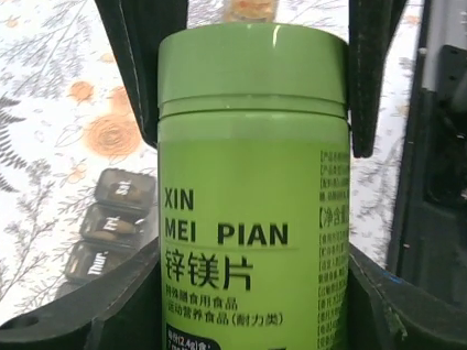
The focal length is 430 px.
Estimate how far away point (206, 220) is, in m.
0.092
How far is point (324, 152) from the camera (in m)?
0.095
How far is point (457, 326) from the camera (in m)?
0.071
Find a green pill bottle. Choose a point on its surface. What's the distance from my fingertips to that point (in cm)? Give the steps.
Where the fingertips would meet: pixel (254, 243), depth ~ 14.9 cm
Green pill bottle: pixel (253, 149), depth ~ 8.9 cm
Ahead = object depth - fingertip depth = 8.9 - 14.9 = -6.0 cm
Right of the fingertips ~ 0.0 cm
Down from the fingertips ~ -2.7 cm
Total distance = sqrt(ahead**2 + right**2 + down**2) = sqrt((-6.0)**2 + 0.0**2 + (-2.7)**2) = 6.6 cm
